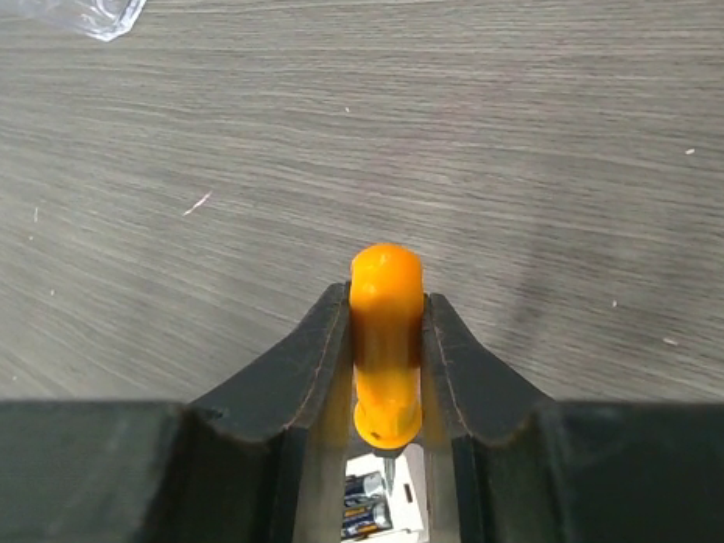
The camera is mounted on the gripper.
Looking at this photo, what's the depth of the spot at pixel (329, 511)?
around 8.6 centimetres
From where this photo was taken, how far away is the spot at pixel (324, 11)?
around 30.2 centimetres
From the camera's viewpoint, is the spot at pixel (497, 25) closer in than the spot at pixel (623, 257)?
no
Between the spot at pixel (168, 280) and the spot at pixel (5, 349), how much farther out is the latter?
around 10.9 centimetres
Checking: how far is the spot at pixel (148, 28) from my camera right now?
around 39.5 centimetres
